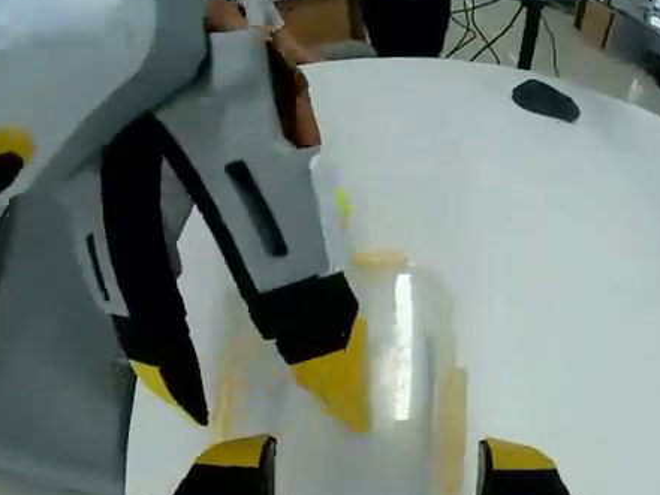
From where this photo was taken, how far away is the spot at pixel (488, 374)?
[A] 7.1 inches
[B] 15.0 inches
A

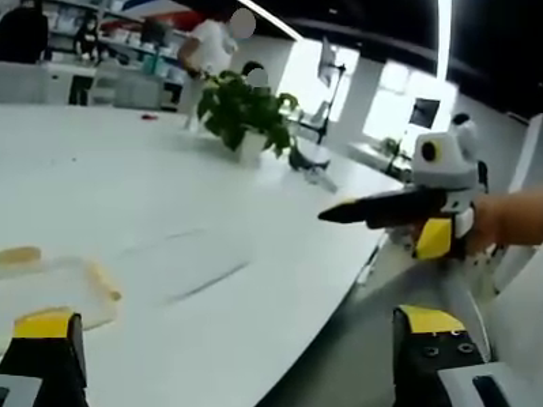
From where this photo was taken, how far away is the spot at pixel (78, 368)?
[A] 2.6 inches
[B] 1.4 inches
A

